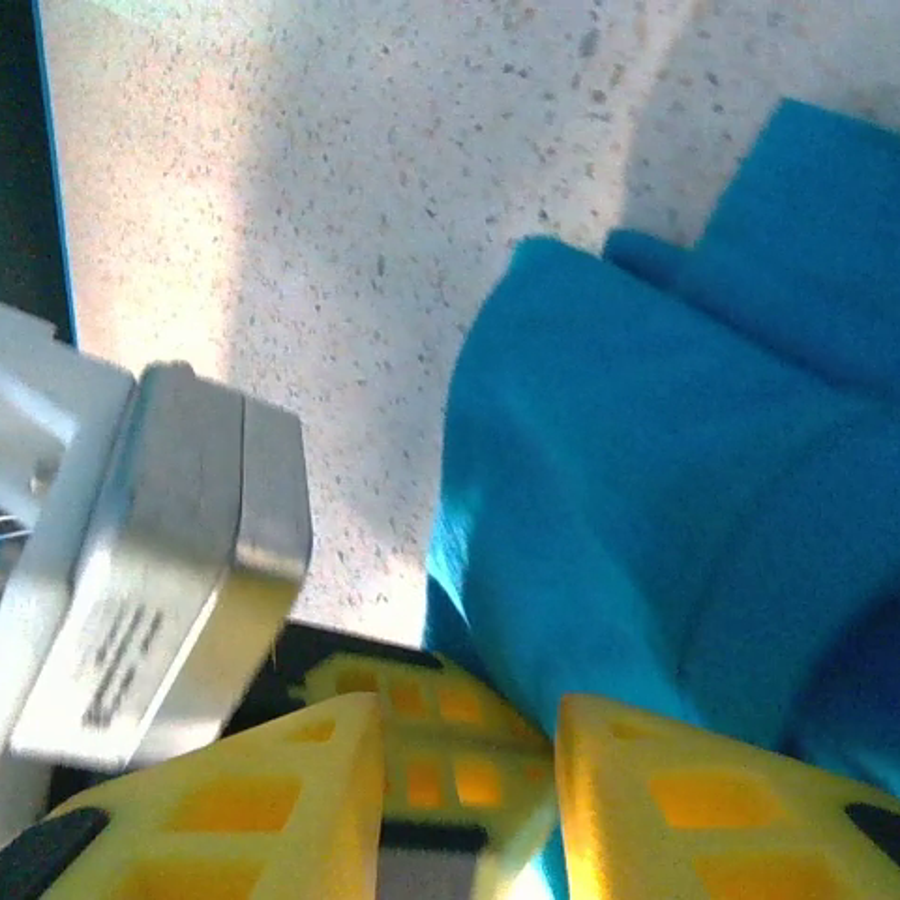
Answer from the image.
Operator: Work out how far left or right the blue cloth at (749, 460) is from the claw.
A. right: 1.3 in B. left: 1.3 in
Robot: A.
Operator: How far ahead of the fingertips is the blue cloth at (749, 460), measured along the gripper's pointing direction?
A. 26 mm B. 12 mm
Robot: B.
